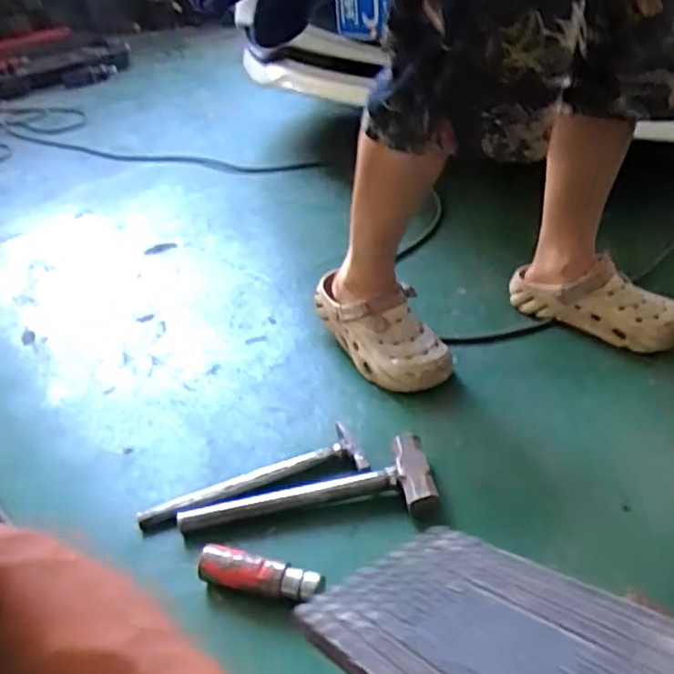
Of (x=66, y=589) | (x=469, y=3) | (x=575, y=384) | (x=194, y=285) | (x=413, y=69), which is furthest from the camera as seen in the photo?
(x=194, y=285)

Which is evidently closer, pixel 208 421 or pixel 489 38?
pixel 489 38

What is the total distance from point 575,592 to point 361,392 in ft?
2.48

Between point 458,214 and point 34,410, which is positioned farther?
point 458,214

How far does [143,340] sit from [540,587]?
3.442 ft

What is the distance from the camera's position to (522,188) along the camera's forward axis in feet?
4.42

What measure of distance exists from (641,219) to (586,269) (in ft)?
0.91

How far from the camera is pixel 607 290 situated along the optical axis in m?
1.03

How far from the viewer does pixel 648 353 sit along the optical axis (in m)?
1.01

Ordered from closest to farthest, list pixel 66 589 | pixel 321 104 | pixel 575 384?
pixel 66 589 < pixel 575 384 < pixel 321 104

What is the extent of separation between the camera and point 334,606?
28.2 centimetres

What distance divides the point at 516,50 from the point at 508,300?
21.24 inches

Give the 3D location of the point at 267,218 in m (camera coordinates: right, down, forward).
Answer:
(-0.172, -0.293, 1.595)

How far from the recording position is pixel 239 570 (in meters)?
0.72

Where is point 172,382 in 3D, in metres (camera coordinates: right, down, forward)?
(-0.277, 0.076, 1.090)

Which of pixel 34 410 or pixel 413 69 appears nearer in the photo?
pixel 413 69

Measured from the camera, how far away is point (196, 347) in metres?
1.16

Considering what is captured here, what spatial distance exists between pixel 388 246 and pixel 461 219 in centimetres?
45.6

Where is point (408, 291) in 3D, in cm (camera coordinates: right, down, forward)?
(11.3, -7.1, 102.4)

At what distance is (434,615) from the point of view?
26.1 centimetres

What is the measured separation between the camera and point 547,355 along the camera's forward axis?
40.87 inches

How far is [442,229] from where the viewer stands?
4.567ft

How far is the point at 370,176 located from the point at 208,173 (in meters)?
1.21
